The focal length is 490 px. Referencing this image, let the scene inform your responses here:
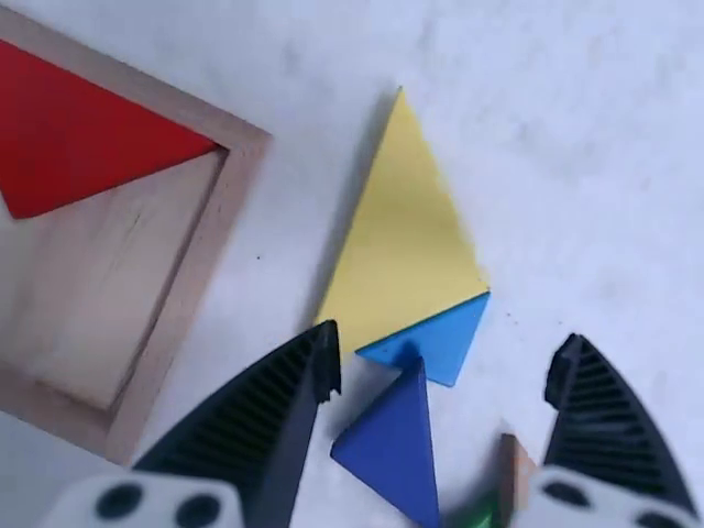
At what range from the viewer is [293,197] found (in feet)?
0.55

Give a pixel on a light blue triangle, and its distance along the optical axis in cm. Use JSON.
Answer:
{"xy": [437, 334], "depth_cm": 16.2}

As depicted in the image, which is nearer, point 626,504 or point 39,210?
point 626,504

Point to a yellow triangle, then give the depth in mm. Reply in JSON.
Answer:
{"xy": [407, 248], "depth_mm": 159}

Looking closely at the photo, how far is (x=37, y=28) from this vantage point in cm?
15.7

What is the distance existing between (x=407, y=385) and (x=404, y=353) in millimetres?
11

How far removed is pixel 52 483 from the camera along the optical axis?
178mm

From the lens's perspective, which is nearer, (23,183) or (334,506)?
(23,183)

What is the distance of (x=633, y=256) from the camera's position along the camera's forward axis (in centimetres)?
16.9

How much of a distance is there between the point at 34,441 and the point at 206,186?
11.1 centimetres

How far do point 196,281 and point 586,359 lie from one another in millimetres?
120

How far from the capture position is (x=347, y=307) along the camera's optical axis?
16.1cm

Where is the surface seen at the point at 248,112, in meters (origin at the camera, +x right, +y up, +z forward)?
(-0.038, 0.050, 0.164)

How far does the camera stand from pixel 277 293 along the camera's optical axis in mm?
171

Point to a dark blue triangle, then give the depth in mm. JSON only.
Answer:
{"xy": [395, 452], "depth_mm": 165}

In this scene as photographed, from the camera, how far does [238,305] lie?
17.1 centimetres

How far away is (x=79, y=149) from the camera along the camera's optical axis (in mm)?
157

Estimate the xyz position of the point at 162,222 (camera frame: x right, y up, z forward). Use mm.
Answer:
(-67, 14, 165)

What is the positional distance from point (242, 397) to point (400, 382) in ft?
0.23

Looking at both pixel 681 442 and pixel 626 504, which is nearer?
pixel 626 504
